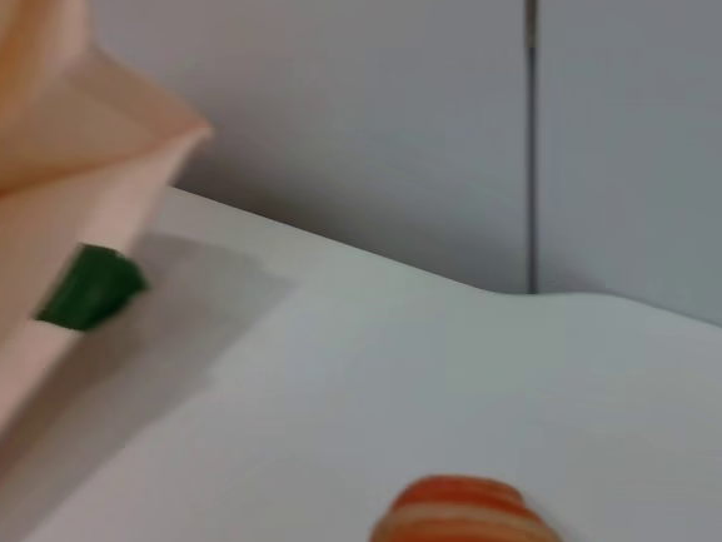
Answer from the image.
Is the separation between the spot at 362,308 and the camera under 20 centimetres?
No
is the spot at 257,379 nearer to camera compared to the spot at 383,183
Yes
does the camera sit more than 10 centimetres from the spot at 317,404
Yes
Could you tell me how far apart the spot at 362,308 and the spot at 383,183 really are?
8.0 centimetres
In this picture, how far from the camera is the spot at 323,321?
37.3 centimetres
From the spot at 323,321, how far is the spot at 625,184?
15.4 centimetres
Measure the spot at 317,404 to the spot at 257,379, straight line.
3.4 centimetres
